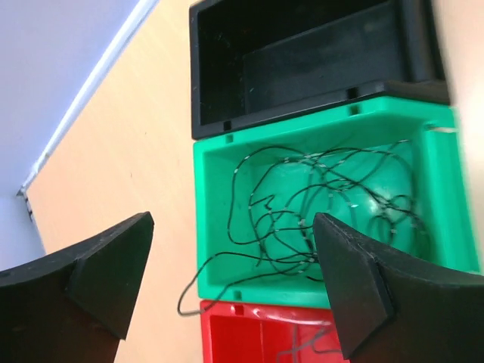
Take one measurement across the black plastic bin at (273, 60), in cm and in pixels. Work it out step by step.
Actual size: about 18.4 cm
Edge pixels: (191, 71), (436, 36)
Apparent size = sqrt((436 - 191)^2 + (71 - 36)^2) = 247 px
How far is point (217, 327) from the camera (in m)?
0.22
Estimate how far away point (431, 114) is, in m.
0.19
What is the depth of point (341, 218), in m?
0.25
